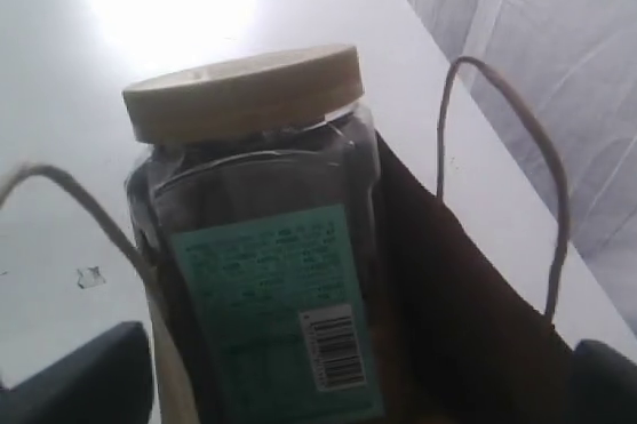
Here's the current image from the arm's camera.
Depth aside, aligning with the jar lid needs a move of 0.042 m left and 0.045 m up.
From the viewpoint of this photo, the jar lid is 0.185 m away.
